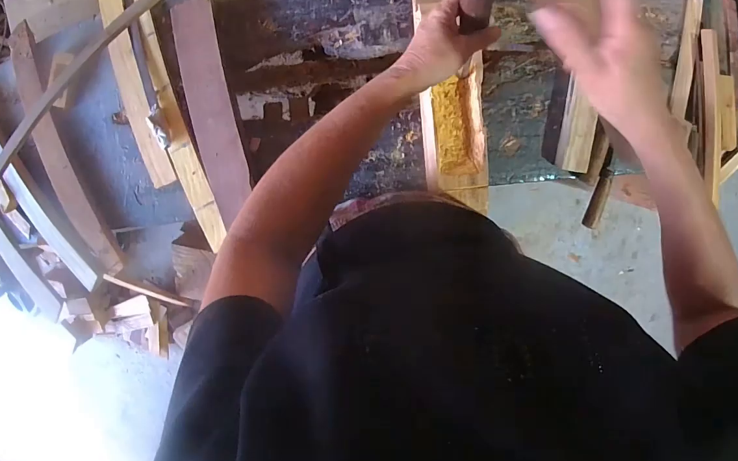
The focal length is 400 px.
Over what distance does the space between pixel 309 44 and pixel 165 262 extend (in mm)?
1137

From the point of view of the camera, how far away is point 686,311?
0.275 meters

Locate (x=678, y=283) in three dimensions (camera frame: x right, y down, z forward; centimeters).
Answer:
(27.2, 5.2, 27.7)

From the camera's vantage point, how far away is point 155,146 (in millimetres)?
576

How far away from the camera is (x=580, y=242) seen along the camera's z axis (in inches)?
53.87

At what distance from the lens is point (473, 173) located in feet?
1.847

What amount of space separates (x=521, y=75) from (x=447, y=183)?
210mm

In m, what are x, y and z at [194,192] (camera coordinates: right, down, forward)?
(-0.283, -0.057, 0.597)

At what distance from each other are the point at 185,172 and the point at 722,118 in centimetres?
98.2

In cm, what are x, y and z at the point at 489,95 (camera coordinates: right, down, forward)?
(18.1, -21.0, 57.1)

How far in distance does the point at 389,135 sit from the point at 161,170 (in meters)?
0.374

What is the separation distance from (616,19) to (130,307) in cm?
167.4

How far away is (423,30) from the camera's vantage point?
349 millimetres

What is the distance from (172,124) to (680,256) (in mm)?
677

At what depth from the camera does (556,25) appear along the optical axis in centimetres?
22.2

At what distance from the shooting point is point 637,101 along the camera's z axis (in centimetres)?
22.2

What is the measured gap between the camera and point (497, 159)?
0.596 meters

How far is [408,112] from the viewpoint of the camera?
1.898ft
